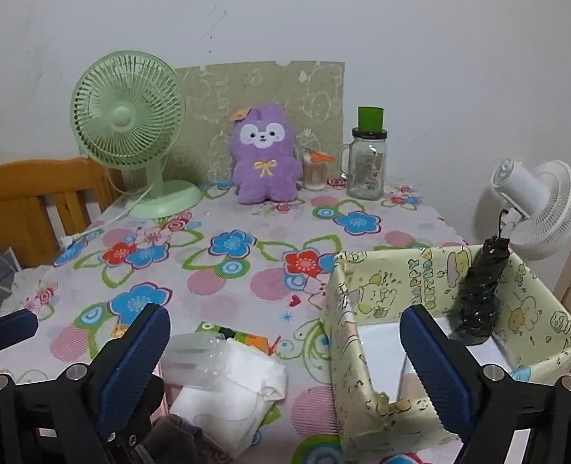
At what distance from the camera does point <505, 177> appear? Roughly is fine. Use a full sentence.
The camera's distance to point <505, 177> comes out to 60 cm.

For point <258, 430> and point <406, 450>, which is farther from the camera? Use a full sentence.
Of the two, point <258, 430> and point <406, 450>, the farther is point <258, 430>.

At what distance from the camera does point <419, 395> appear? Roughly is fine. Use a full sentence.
The camera's distance to point <419, 395> comes out to 21 cm.

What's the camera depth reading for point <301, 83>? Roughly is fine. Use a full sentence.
Point <301, 83> lies at roughly 63 cm from the camera.

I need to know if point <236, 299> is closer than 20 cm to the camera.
No.

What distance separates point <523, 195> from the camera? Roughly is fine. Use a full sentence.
From the viewpoint of this photo, point <523, 195> is 59 cm away.

